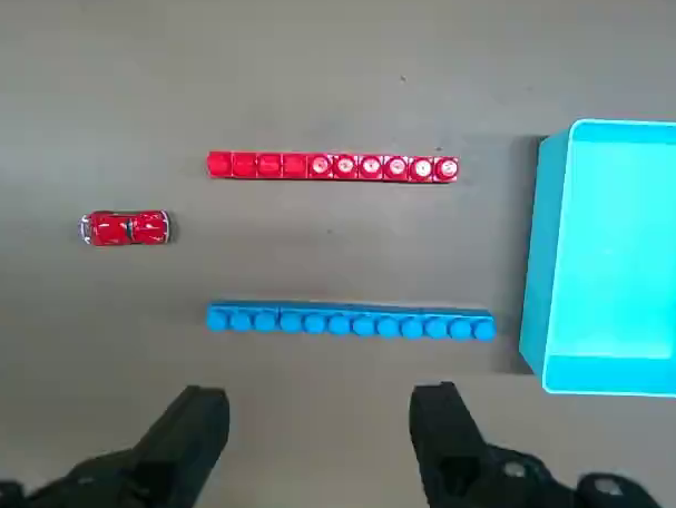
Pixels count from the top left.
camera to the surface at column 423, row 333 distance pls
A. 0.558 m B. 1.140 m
A.
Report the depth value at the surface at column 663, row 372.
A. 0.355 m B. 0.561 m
B.
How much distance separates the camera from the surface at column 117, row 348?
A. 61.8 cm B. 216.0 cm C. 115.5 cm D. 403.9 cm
A.
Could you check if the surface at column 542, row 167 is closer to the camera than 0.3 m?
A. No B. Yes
A.
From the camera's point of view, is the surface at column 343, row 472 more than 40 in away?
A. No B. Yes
A.
